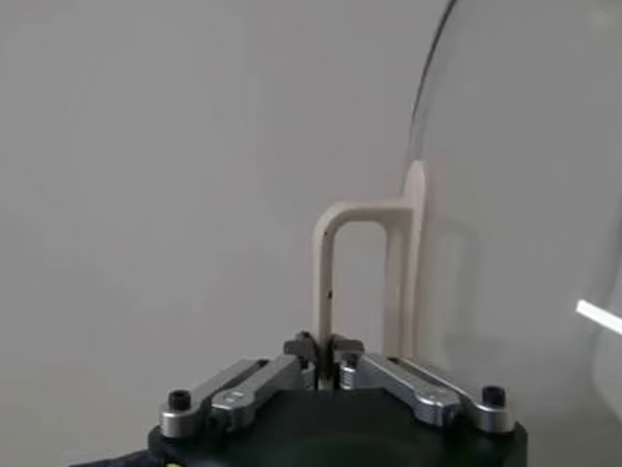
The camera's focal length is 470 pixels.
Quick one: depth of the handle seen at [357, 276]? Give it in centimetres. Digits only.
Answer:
61.0
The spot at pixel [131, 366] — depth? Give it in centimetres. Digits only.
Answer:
68.7
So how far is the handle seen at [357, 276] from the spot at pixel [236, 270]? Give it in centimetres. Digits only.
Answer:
15.9
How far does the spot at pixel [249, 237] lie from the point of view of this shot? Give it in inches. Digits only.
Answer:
24.1
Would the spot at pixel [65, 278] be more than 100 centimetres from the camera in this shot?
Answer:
no
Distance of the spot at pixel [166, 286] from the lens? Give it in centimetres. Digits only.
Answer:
64.5
